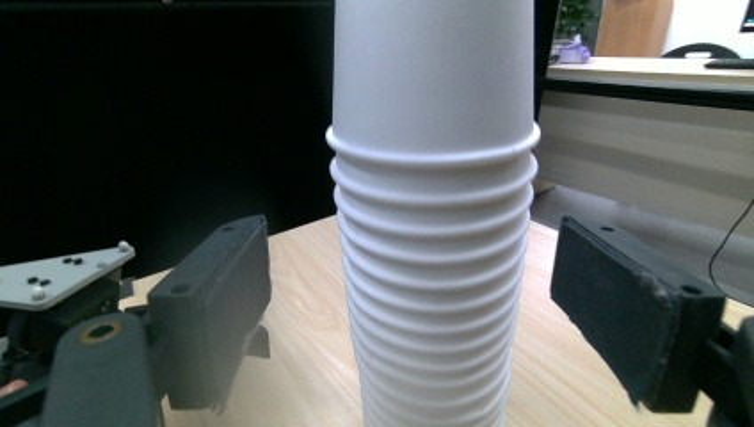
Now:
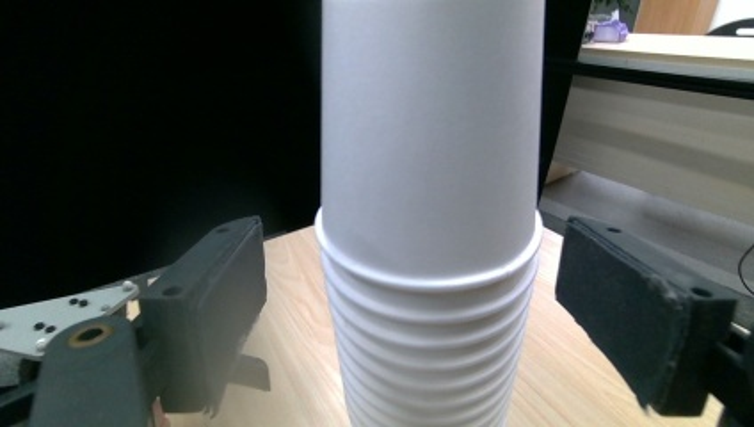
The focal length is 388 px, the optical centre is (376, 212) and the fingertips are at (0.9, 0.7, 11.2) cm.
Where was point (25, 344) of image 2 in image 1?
[20, 294]
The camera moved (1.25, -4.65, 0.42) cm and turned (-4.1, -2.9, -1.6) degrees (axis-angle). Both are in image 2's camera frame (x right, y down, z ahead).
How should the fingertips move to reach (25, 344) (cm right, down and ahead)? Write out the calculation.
Match in image 1: (20, 294)
Lens distortion: small
Without the rotation = (20, 294) rotated by (4.1, 2.9, 1.6) degrees = (57, 253)
Parallax in y = 253 - 344 = -91 px
Pixels from centre = 253 - 212 = 41 px
Depth = (focal length * move down - pixels from centre * move ahead) / parallax = (388 * (-4.65) - 41 * 0.42) / (-91) = (-1804.2 - 17.22) / (-91) = -1821.42 / (-91) = 20.0 cm
Right of the camera = (x - centre x) * depth / focal length = (25 - 376) * 20.0 / 388 = -18.1 cm
Down from the camera = (y - centre y) * depth / focal length = (344 - 212) * 20.0 / 388 = 6.8 cm
From the fingertips = (right, down, depth) - fingertips = (-18.1, 6.8, 20.0) - (0.9, 0.7, 11.2) = (-19.0, 6.1, 8.8) cm
If I closed now, would that point be between the fingertips? no
